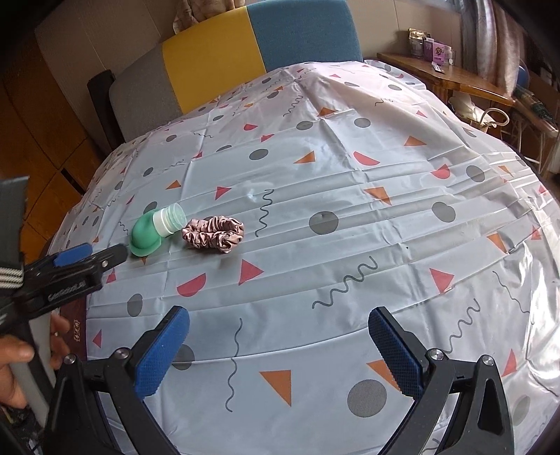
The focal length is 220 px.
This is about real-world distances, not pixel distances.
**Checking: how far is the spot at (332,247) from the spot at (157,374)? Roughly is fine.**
about 7 in

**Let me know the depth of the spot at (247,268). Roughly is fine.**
about 8 in

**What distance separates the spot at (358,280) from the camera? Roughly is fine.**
about 7 in

